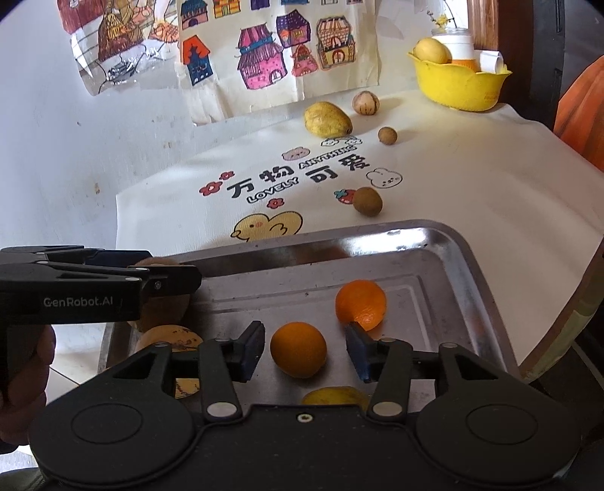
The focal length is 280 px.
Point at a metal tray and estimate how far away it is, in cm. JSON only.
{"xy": [275, 282], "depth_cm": 21.8}
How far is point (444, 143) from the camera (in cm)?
34.7
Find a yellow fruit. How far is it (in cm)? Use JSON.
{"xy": [325, 120], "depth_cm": 35.8}
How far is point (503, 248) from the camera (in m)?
0.21
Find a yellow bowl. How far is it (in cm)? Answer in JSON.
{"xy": [453, 85], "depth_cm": 37.1}
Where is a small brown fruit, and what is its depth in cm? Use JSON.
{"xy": [368, 203], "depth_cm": 25.7}
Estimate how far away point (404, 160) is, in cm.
32.8
